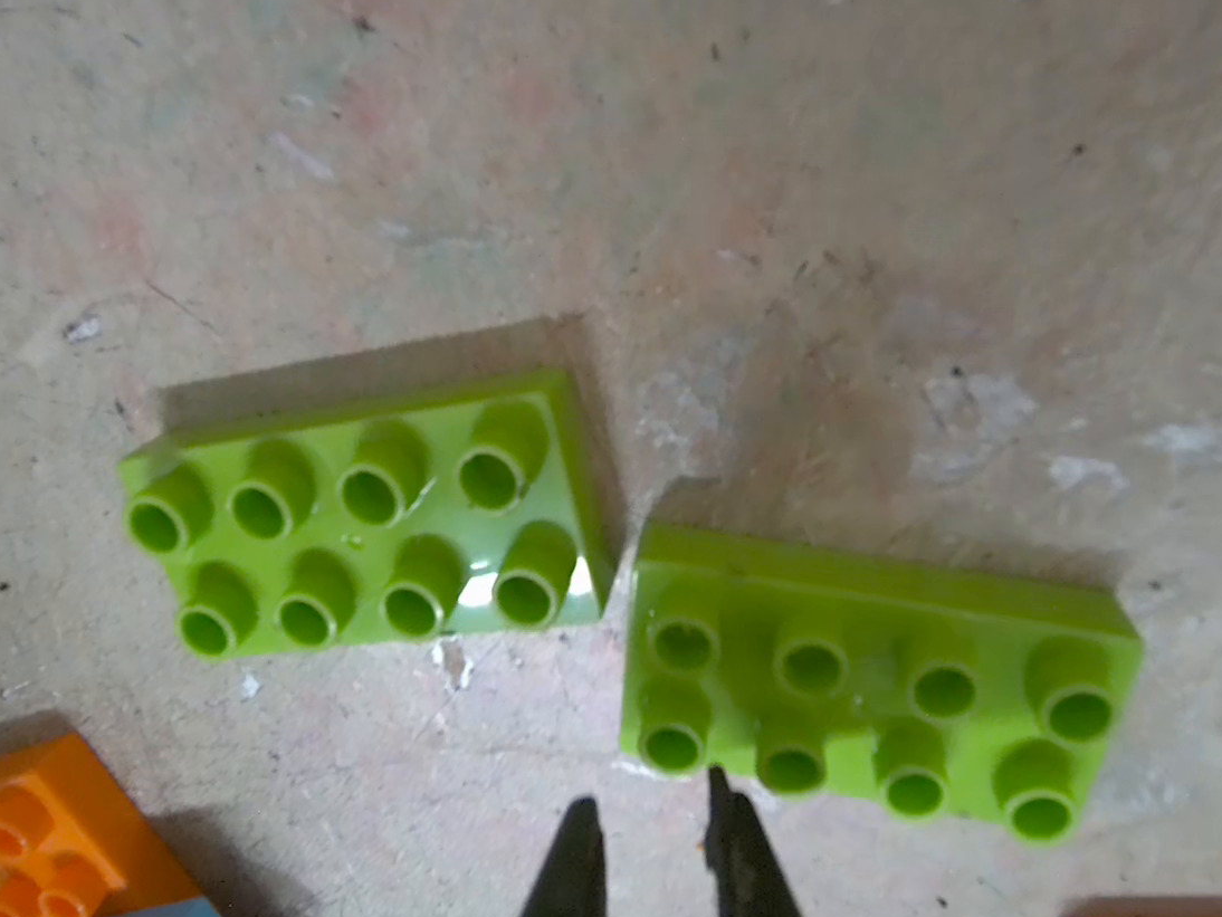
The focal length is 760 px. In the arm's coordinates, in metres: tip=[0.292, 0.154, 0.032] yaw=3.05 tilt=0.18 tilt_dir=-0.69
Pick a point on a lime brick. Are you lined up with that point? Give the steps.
Lime brick: pixel (878, 681)
Going straight down, the gripper lands at: (666, 781)
Error right in the picture ≈ 0.027 m
Error up in the picture ≈ 0.017 m
Picture right, in the arm's axes = (cos(yaw), sin(yaw)) = (cos(3.05), sin(3.05)) = (-0.996, 0.091)
Picture up, in the arm's axes = (-sin(yaw), cos(yaw)) = (-0.091, -0.996)
Move = error right × picture right + error up × picture up = 0.027 × (-0.996, 0.091) + 0.017 × (-0.091, -0.996) = (-0.028, -0.014) m
New position = tip + move = (0.292, 0.154) + (-0.028, -0.014) = (0.264, 0.140) m
Length of the move = √((-0.028)² + (-0.014)²) = 0.031 m
Lined up (within 0.02 m)? 0.031 ≥ 0.02, so no
